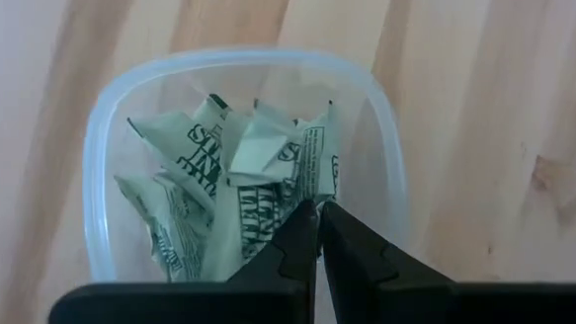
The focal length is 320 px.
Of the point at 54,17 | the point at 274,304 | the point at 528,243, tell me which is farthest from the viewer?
the point at 528,243

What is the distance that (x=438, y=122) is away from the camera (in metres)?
0.145

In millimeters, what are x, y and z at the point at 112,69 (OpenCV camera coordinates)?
(-72, -38, 130)

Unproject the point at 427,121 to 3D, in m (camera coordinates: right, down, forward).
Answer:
(0.063, -0.018, 0.144)

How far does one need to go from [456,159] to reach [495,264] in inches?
2.19

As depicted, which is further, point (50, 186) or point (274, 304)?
point (50, 186)

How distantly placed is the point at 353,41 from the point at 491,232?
11.1cm

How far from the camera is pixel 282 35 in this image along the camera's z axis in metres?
0.136

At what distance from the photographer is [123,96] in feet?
0.431

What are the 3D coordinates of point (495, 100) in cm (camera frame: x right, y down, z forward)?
(9.6, -2.9, 14.7)

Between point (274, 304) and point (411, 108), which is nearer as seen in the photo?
point (274, 304)

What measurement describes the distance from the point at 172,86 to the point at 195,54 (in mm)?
16

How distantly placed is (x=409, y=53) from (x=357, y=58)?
24 millimetres

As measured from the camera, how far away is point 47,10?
12.6 cm

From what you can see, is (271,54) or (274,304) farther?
(271,54)

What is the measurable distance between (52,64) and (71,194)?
53 millimetres

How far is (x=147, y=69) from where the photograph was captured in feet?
0.431

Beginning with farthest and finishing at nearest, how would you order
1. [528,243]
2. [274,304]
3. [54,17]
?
[528,243]
[54,17]
[274,304]

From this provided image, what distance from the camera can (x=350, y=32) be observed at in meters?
0.138

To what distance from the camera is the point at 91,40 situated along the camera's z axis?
129mm

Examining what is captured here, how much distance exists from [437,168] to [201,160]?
0.344 feet

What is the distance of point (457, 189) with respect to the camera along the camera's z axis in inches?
5.83

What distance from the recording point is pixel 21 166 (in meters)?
0.130
